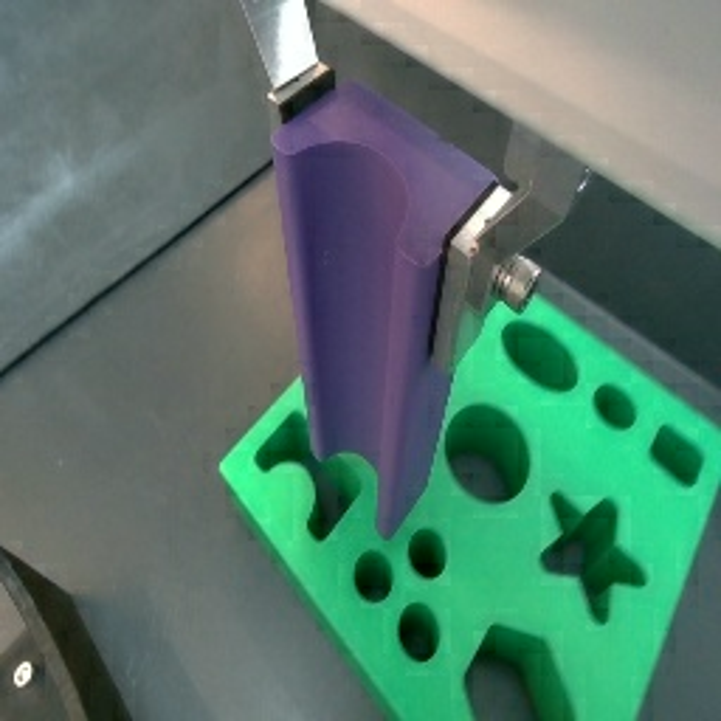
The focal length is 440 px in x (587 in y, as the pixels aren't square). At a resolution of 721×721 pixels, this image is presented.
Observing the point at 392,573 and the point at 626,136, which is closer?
the point at 626,136

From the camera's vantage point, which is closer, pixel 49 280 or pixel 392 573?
pixel 392 573

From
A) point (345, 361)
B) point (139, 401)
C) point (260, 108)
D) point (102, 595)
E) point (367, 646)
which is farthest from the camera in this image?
point (260, 108)

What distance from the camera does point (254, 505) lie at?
255 millimetres

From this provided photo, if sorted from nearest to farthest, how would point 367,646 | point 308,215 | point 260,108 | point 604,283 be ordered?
point 308,215, point 367,646, point 604,283, point 260,108

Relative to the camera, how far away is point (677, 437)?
27.4 centimetres

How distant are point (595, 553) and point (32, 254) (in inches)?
18.16

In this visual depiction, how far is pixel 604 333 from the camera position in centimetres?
37.0

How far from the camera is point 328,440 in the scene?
0.689 feet

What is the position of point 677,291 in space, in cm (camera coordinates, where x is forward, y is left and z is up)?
(33.5, -25.0, 4.0)

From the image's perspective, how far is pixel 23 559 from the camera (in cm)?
29.2

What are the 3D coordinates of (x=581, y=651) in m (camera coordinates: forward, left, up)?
(0.216, -0.114, -0.109)

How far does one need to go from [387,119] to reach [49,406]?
1.135ft

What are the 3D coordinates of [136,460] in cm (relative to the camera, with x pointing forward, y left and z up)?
(32.4, 16.0, -5.6)

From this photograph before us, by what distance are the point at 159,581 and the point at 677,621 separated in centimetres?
32.6

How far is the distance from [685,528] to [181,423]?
0.333 metres

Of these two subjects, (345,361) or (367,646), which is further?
(367,646)

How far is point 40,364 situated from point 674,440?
1.563 feet

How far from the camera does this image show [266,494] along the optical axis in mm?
258

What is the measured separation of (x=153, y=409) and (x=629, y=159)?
0.344 meters

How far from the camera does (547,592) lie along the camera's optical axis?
0.752 ft

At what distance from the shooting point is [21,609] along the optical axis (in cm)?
22.0

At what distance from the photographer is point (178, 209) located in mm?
434
